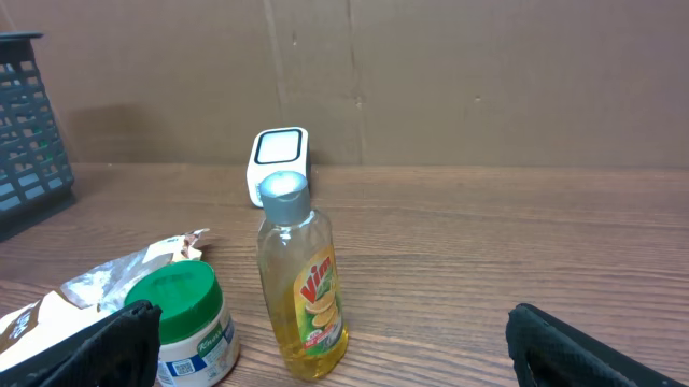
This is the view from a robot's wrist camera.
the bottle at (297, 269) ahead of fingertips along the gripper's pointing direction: 0.113 m
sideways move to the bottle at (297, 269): Left: 0.029 m
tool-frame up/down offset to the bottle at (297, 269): Down: 0.069 m
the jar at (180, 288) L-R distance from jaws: Left: 0.121 m
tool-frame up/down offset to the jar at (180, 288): Down: 0.103 m
